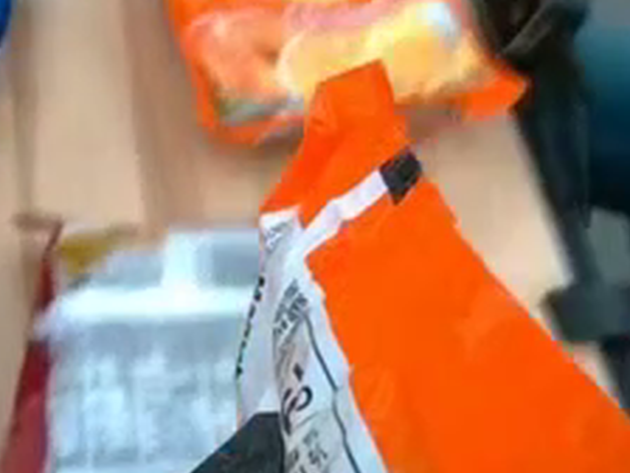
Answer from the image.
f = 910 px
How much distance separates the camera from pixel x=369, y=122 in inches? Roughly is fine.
About 5 inches.

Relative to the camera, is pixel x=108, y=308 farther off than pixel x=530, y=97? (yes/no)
No.

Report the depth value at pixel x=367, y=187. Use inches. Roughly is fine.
About 4 inches.

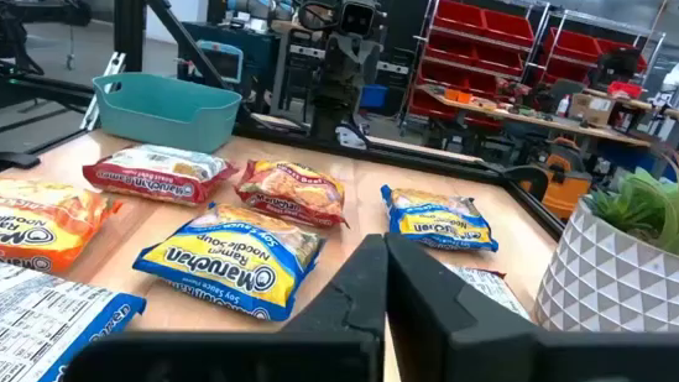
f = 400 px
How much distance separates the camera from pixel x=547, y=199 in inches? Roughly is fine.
About 110 inches.

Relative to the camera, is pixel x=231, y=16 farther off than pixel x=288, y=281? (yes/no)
Yes.

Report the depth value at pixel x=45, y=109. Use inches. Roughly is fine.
About 128 inches.

